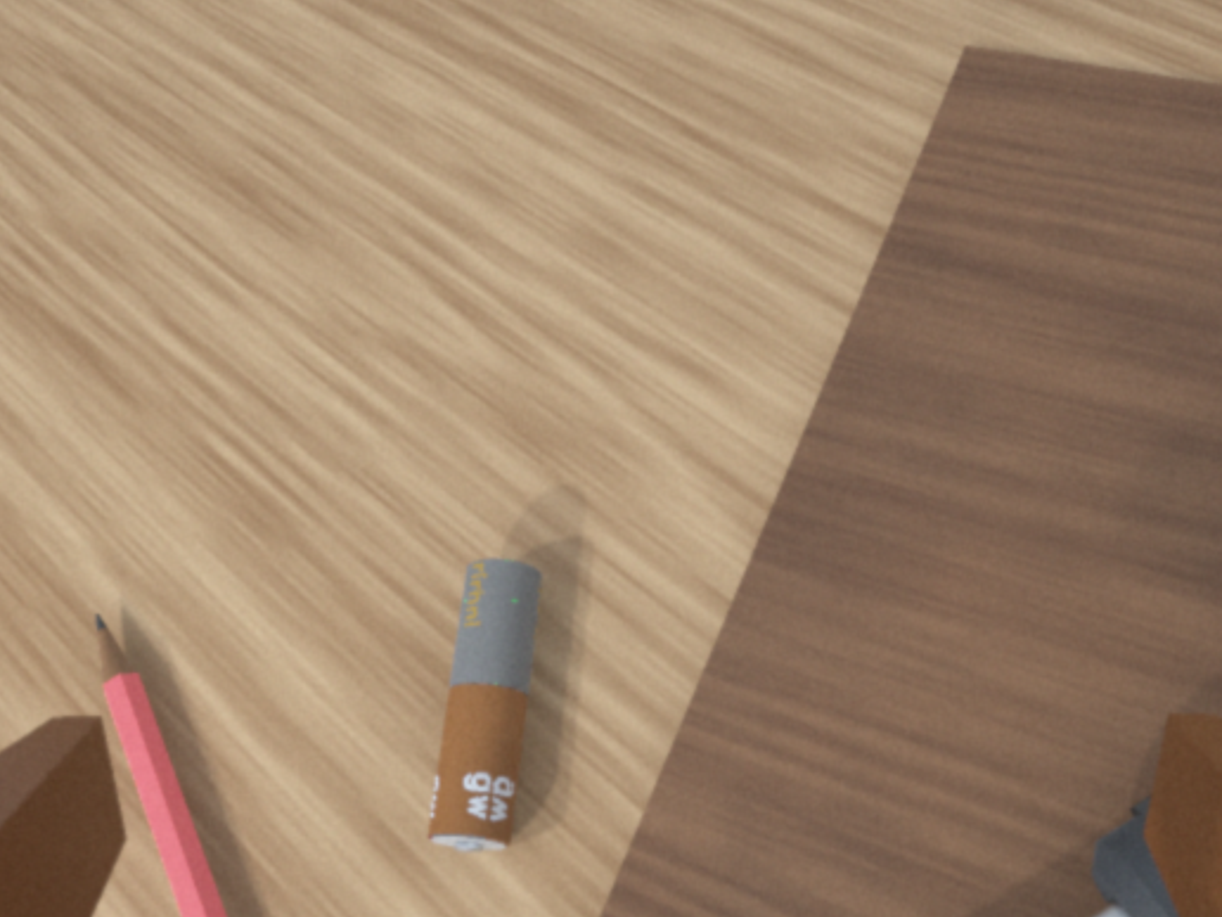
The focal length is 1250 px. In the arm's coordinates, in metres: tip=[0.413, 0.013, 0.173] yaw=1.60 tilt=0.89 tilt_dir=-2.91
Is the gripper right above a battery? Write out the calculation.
Battery: at (486, 707)
Where the gripper would land if lowered straight down: (788, 904)
Gap right in the image ≈ -0.049 m
Gap up in the image ≈ 0.033 m
Image right, in the arm's axes = (cos(yaw), sin(yaw)) = (cos(1.60), sin(1.60)) = (-0.029, 1.000)
Image up, in the arm's axes = (-sin(yaw), cos(yaw)) = (-1.000, -0.029)
Move = gap right × image right + gap up × image up = -0.049 × (-0.029, 1.000) + 0.033 × (-1.000, -0.029) = (-0.032, -0.050) m
New position = tip + move = (0.413, 0.013) + (-0.032, -0.050) = (0.381, -0.037) m
Length of the move = √((-0.032)² + (-0.050)²) = 0.059 m
Lined up (within 0.02 m)? 0.059 ≥ 0.02, so no
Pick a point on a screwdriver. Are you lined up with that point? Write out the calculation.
Screwdriver: at (1140, 915)
Where the gripper would land if lowered straight down: (788, 904)
Gap right in the image ≈ 0.052 m
Gap up in the image ≈ -0.006 m
Image right, in the arm's axes = (cos(yaw), sin(yaw)) = (cos(1.60), sin(1.60)) = (-0.029, 1.000)
Image up, in the arm's axes = (-sin(yaw), cos(yaw)) = (-1.000, -0.029)
Move = gap right × image right + gap up × image up = 0.052 × (-0.029, 1.000) + (-0.006) × (-1.000, -0.029) = (0.004, 0.052) m
New position = tip + move = (0.413, 0.013) + (0.004, 0.052) = (0.417, 0.065) m
Length of the move = √(0.004² + 0.052²) = 0.052 m
Lined up (within 0.02 m)? 0.052 ≥ 0.02, so no
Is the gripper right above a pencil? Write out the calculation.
Pencil: at (176, 839)
Where the gripper would land if lowered straight down: (788, 904)
Gap right in the image ≈ -0.111 m
Gap up in the image ≈ 0.015 m
Image right, in the arm's axes = (cos(yaw), sin(yaw)) = (cos(1.60), sin(1.60)) = (-0.029, 1.000)
Image up, in the arm's axes = (-sin(yaw), cos(yaw)) = (-1.000, -0.029)
Move = gap right × image right + gap up × image up = -0.111 × (-0.029, 1.000) + 0.015 × (-1.000, -0.029) = (-0.012, -0.111) m
New position = tip + move = (0.413, 0.013) + (-0.012, -0.111) = (0.401, -0.098) m
Length of the move = √((-0.012)² + (-0.111)²) = 0.112 m
Lined up (within 0.02 m)? 0.112 ≥ 0.02, so no
